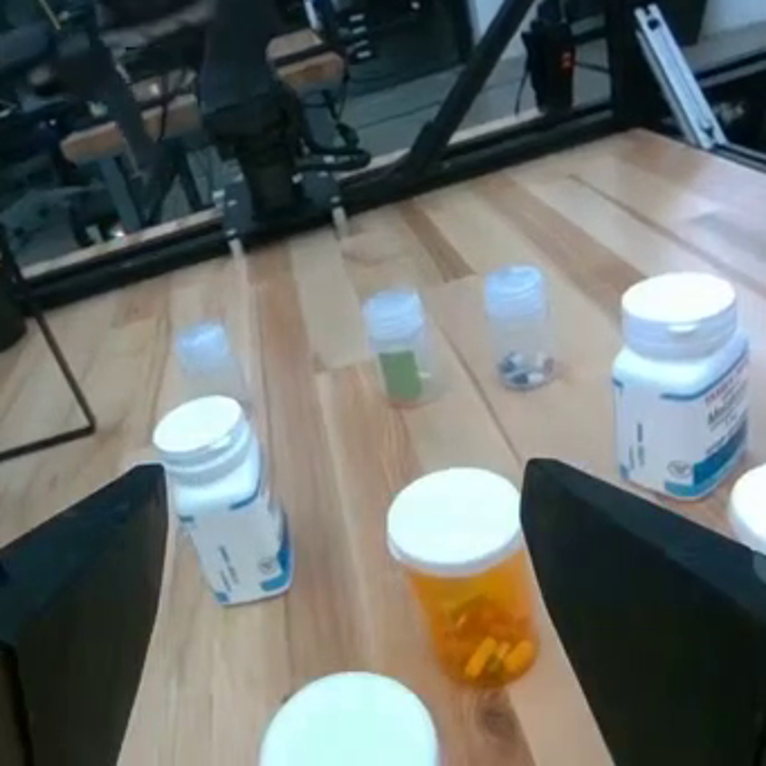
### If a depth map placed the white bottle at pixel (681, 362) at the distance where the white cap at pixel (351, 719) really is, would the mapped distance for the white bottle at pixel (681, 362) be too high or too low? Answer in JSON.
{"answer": "too low"}

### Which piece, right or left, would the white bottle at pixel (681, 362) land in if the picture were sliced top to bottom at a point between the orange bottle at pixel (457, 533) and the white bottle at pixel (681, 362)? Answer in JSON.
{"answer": "right"}

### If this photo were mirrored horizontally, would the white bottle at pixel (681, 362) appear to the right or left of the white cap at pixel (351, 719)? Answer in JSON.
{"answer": "left"}

